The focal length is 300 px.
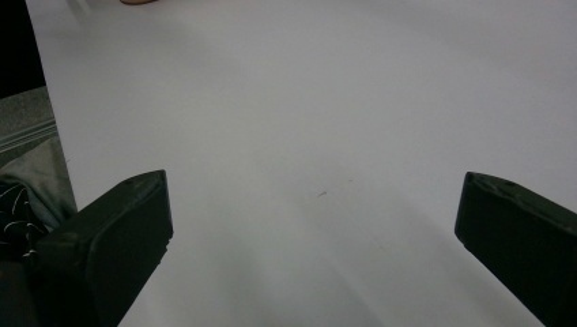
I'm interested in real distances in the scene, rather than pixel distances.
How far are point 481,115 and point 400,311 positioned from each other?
0.152m

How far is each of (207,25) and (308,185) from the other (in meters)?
0.236

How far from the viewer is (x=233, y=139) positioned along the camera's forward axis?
20.1 cm

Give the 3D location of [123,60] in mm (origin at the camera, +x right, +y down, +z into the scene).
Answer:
(-154, -96, 275)

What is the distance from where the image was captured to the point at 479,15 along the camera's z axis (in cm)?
30.0

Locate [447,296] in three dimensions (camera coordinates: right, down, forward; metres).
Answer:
(0.071, 0.059, 0.131)

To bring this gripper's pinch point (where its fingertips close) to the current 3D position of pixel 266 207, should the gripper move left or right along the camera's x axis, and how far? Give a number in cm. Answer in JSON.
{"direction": "left", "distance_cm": 2.1}

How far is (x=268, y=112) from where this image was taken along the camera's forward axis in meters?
0.217

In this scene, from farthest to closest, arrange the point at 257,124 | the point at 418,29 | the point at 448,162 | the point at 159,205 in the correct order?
the point at 418,29
the point at 257,124
the point at 448,162
the point at 159,205

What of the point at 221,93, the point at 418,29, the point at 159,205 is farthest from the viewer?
the point at 418,29

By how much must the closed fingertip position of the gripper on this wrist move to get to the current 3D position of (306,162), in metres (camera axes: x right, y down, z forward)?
(0.003, -0.007, 0.072)

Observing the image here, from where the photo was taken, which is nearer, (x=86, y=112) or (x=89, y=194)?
(x=89, y=194)

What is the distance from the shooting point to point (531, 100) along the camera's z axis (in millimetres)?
213

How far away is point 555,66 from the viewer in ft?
0.781

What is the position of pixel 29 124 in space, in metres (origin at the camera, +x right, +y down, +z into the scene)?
(-1.049, -0.156, 1.190)

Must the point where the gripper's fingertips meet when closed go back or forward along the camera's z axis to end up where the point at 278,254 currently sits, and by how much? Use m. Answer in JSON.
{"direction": "forward", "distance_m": 0.035}

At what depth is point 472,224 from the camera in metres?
0.086

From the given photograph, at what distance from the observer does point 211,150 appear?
0.640 ft

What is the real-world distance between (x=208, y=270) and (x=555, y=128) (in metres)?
0.233

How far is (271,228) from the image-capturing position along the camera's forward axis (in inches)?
6.16

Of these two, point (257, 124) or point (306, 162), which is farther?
point (257, 124)

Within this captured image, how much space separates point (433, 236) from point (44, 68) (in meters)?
0.345

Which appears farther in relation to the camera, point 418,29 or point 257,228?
point 418,29

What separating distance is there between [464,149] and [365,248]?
0.320ft

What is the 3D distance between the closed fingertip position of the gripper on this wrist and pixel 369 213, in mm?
62

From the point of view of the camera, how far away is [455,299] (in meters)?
0.130
